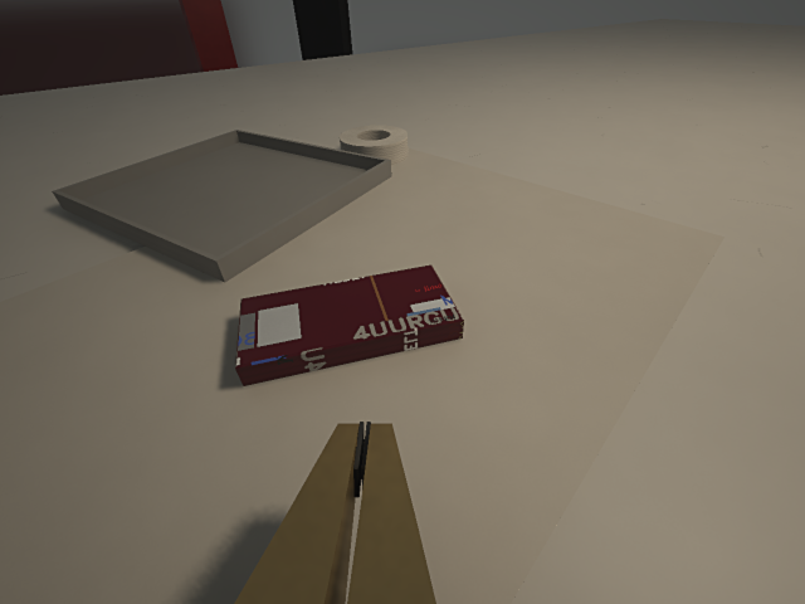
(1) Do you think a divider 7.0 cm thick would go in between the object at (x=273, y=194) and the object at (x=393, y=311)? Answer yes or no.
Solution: no
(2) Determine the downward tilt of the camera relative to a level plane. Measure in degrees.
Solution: approximately 40 degrees
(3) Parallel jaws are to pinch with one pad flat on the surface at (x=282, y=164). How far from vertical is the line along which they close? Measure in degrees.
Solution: approximately 0 degrees
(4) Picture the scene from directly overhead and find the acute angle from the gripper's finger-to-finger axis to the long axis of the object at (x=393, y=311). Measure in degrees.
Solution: approximately 15 degrees
